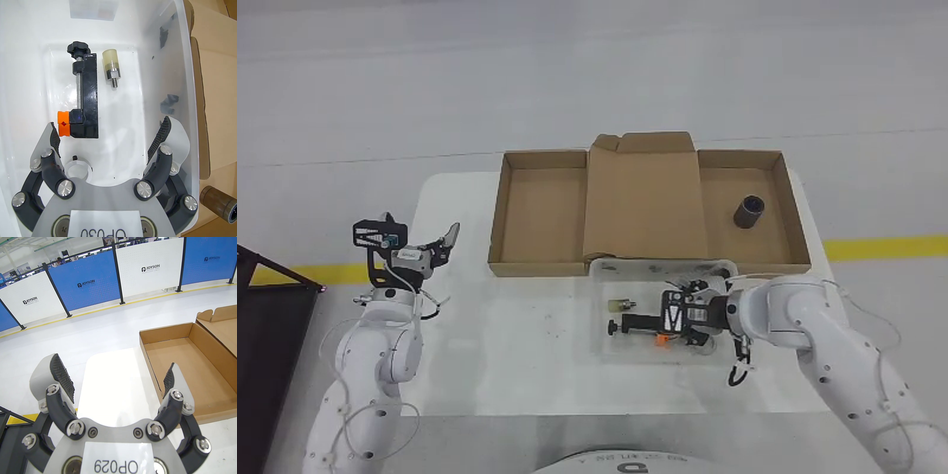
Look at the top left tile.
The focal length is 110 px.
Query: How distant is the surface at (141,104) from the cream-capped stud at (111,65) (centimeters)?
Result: 9.0cm
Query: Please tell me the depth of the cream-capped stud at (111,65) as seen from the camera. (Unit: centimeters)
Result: 18.3cm
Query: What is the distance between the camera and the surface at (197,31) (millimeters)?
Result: 174mm
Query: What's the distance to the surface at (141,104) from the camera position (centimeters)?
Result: 21.5cm
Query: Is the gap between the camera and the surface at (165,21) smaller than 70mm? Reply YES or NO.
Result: NO
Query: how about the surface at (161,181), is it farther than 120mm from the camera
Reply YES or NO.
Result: NO
